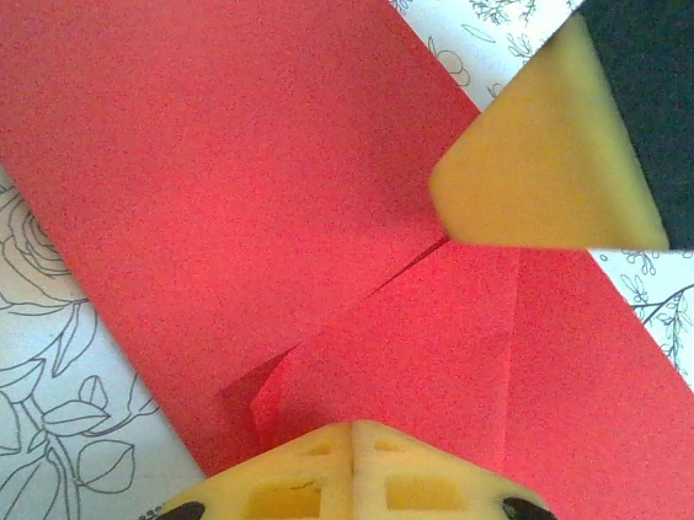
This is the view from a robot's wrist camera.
Question: Given pixel 479,216 and pixel 635,467, return the one closer to the camera.
Answer: pixel 479,216

Question: Where along the depth axis is pixel 126,513, counting from the camera?
Answer: 7.8 centimeters

Question: Quick check: how far is pixel 126,513 from pixel 204,12?
Answer: 10.4 centimeters

